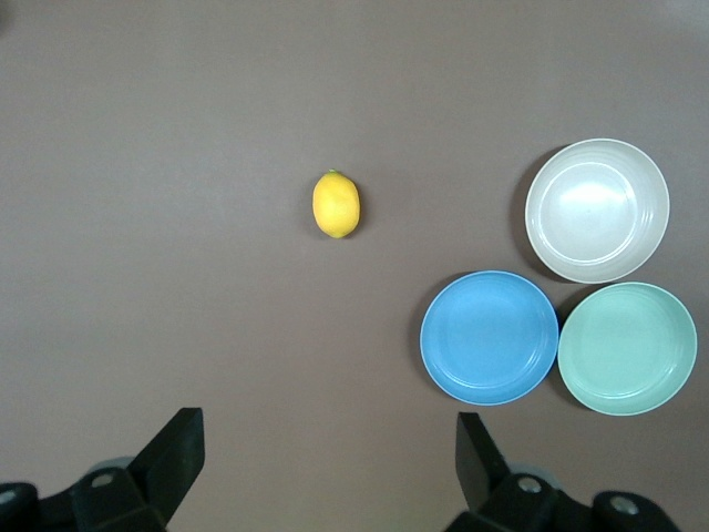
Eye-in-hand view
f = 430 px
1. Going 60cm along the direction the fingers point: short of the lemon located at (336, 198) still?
no
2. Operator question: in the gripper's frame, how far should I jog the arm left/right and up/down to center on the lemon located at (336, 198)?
1.9cm to the left, then 12.0cm up
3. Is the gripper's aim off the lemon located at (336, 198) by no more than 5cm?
no
